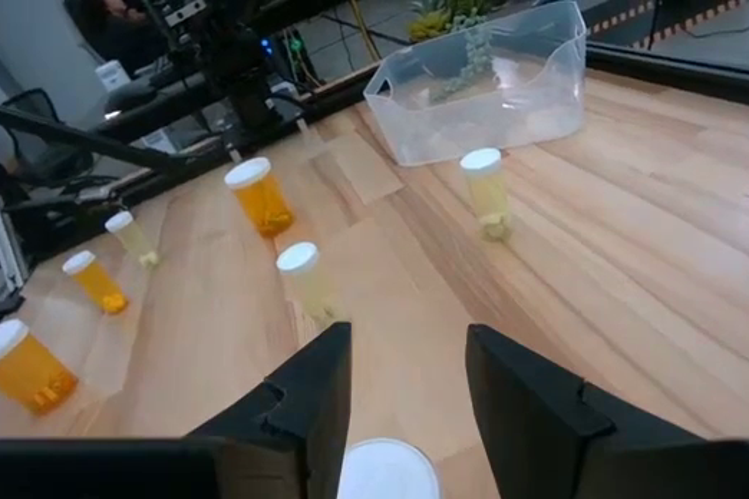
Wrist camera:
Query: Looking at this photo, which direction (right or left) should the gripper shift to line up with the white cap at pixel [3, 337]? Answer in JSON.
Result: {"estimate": "left"}
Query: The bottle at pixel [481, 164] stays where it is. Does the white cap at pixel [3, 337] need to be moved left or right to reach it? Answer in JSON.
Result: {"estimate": "right"}
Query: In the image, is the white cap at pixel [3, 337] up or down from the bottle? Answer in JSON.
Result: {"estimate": "down"}
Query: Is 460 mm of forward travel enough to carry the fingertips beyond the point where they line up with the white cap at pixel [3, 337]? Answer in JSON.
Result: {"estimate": true}
